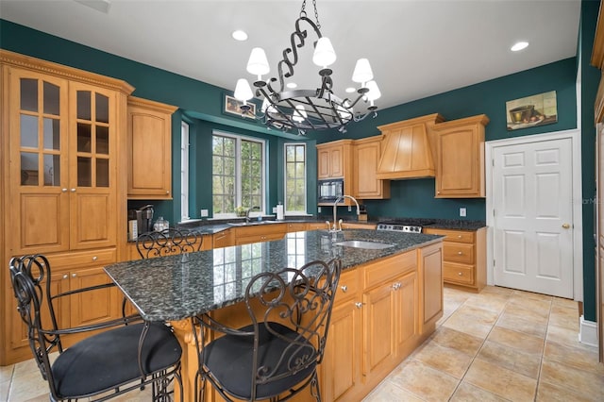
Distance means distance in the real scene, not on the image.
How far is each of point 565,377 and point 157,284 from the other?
2.79 m

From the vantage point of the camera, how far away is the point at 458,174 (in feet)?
13.3

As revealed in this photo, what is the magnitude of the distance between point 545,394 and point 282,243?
2053mm

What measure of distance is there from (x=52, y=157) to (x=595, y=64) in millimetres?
4159

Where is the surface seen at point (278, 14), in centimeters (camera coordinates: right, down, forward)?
(-21, -168, 244)

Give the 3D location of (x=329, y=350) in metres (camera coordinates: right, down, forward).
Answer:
(0.15, 0.80, 1.44)

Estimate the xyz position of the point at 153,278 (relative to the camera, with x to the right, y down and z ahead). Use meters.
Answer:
(-0.73, 0.38, 1.33)

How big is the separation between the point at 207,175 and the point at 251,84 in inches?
62.6

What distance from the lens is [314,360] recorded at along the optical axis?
1.13 m

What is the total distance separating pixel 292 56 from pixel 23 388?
375cm

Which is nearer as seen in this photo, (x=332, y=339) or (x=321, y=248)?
(x=332, y=339)

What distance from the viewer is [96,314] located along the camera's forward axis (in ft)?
8.02

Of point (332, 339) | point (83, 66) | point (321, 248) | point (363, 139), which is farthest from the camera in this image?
point (363, 139)

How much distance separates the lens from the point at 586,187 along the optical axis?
240 cm

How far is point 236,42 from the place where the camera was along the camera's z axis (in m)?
2.89

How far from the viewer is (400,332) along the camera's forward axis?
6.60ft

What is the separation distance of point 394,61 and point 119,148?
10.6 ft

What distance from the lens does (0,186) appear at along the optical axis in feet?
6.75

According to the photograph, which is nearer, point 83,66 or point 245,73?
point 83,66

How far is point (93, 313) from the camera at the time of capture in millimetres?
2430

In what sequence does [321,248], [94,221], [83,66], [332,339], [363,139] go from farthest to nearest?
[363,139] → [83,66] → [94,221] → [321,248] → [332,339]

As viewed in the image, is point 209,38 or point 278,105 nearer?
point 278,105

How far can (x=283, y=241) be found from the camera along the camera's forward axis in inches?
94.9
